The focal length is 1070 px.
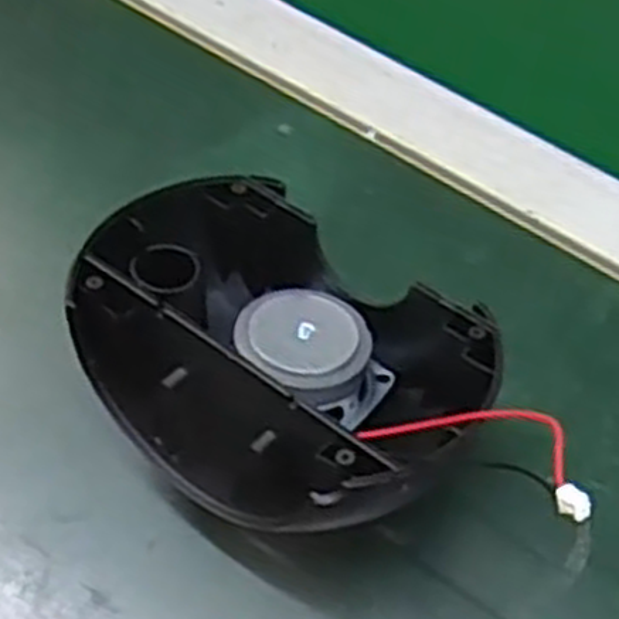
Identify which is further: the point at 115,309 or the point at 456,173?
the point at 456,173

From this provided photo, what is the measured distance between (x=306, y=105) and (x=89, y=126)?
92 mm

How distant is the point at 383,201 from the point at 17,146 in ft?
0.505

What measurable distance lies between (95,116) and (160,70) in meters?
0.038

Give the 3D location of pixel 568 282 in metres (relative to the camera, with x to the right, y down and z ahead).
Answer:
(0.099, -0.010, 0.410)

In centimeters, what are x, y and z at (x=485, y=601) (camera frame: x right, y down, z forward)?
(5.7, 9.5, 34.4)

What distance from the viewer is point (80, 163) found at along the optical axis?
0.448 m

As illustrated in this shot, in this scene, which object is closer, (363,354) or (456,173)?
(363,354)

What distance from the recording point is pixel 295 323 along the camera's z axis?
1.130 ft

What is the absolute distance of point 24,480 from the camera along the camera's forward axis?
0.370 meters

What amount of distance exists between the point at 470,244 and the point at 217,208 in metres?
0.108

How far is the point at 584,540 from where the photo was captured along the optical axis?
35.7cm

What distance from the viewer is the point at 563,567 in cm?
35.1

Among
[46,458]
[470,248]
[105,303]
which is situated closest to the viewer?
[105,303]

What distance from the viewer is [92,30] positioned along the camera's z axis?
0.498 m

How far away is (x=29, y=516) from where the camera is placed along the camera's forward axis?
1.193ft

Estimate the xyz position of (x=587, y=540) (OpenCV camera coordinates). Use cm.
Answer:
(9.4, 7.8, 35.7)

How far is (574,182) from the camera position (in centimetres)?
43.9

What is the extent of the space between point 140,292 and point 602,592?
17.8 cm

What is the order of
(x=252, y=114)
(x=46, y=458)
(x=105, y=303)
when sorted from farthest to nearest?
(x=252, y=114) → (x=46, y=458) → (x=105, y=303)

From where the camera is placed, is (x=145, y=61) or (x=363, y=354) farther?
(x=145, y=61)

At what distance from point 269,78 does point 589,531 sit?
239mm

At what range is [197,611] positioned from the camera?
34.2 centimetres
